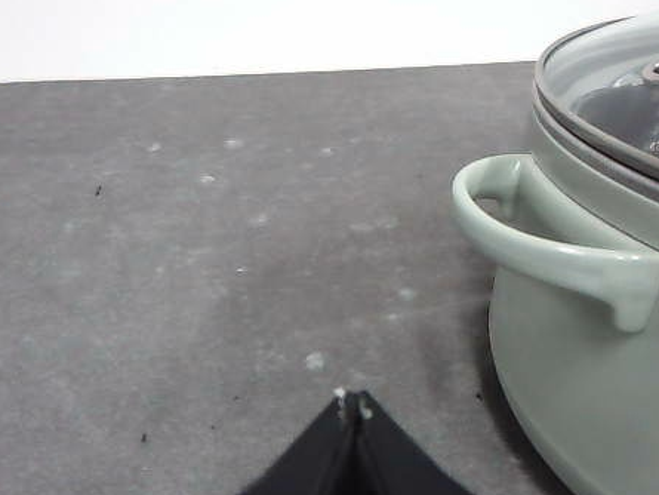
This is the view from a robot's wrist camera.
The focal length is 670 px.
(1) As seen in the photo, which lies farther from the camera: the surface at x=376, y=8 or the surface at x=277, y=304? Format: JSON
Solution: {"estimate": "surface at x=376, y=8"}
(2) As seen in the photo, which lies farther from the camera: the surface at x=637, y=368 or the surface at x=151, y=49? Format: JSON
Solution: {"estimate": "surface at x=151, y=49"}
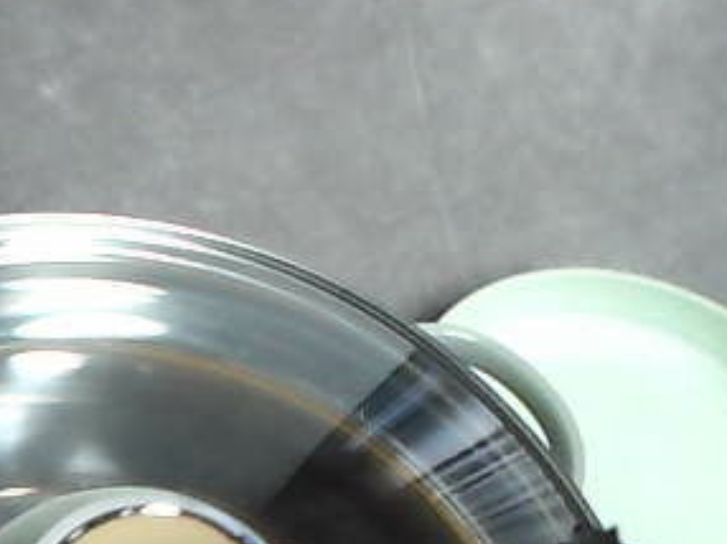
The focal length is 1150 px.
(3) As seen in the photo, which lies farther from the camera: the surface at x=695, y=367 or the surface at x=235, y=326? Format: JSON
Solution: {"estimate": "surface at x=695, y=367"}
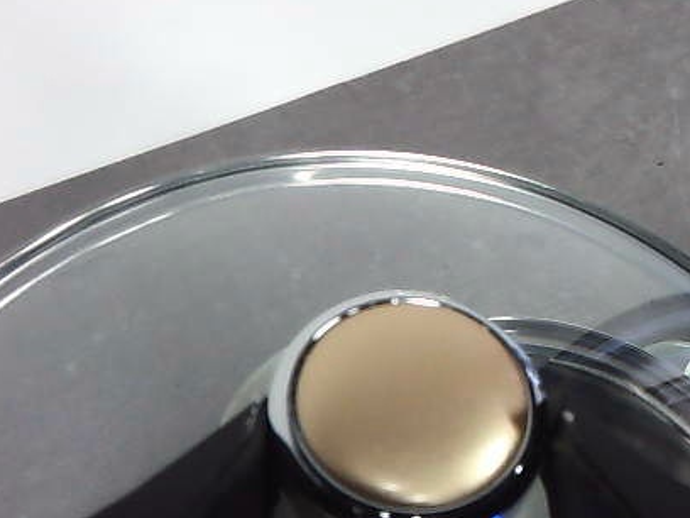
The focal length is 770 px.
(4) As seen in the photo, which lies farther from the camera: the surface at x=467, y=173 or the surface at x=225, y=469? Format: JSON
Solution: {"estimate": "surface at x=467, y=173"}
